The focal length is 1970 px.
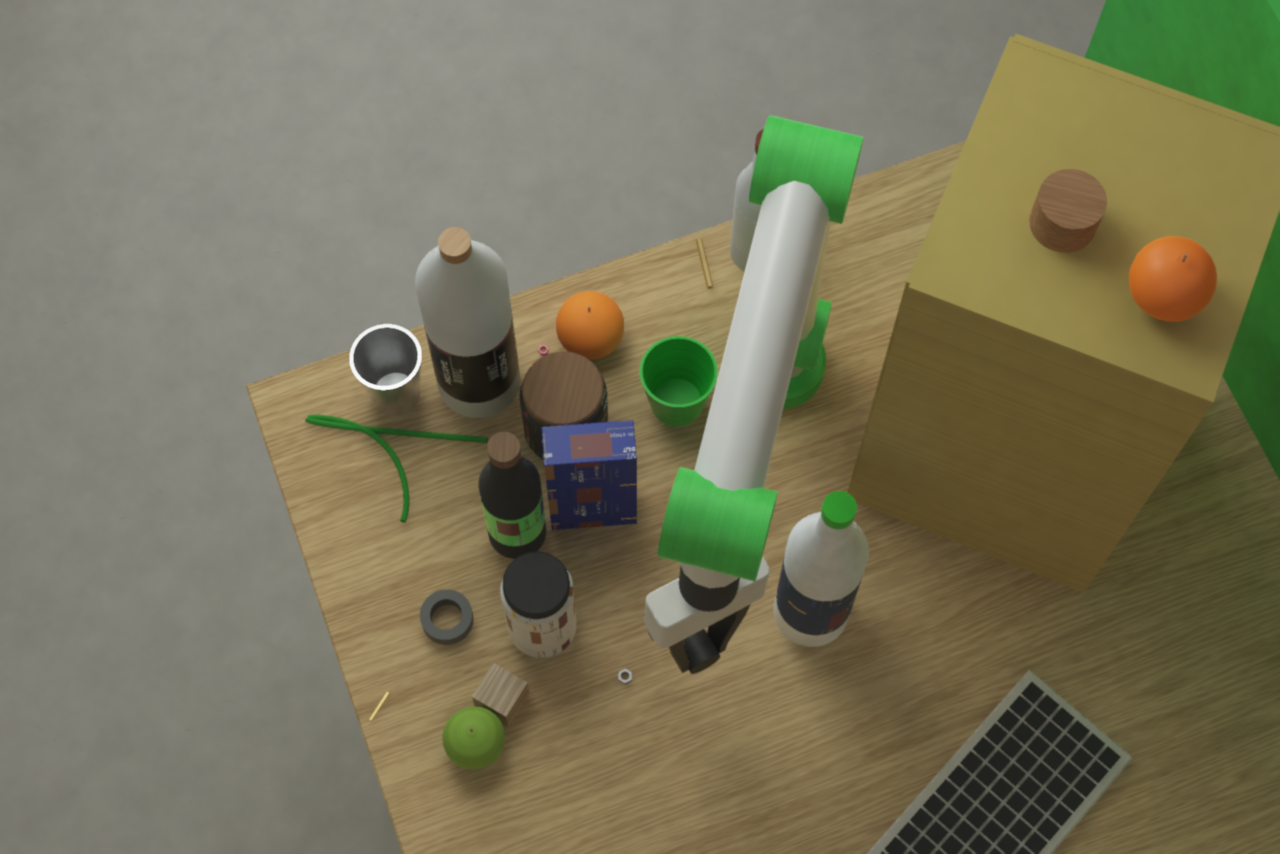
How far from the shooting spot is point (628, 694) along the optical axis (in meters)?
1.961

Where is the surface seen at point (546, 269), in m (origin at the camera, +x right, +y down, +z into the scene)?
(-0.143, -0.241, 3.013)

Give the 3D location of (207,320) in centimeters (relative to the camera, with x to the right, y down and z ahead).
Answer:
(-65.3, -16.1, 297.8)

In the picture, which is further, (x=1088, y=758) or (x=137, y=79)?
(x=137, y=79)

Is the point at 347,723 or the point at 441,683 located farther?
the point at 347,723

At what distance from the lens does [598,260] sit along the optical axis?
3.019 m

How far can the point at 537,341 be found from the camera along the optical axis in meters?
2.111

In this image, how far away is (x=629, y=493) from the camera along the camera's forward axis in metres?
1.947

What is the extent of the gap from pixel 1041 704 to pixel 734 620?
0.376m

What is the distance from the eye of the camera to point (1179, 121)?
1.654m

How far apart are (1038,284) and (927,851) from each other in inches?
23.56

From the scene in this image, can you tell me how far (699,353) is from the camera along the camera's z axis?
6.675 feet

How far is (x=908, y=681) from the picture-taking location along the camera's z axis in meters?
1.967

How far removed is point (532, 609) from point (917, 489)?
402 mm

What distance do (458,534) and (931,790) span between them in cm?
54.0

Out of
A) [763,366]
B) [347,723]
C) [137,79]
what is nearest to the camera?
[763,366]

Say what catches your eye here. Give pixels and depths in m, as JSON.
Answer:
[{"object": "cup", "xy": [388, 367], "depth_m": 2.080}, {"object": "cylinder", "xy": [700, 652], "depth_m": 1.814}]

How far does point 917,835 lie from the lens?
6.204ft
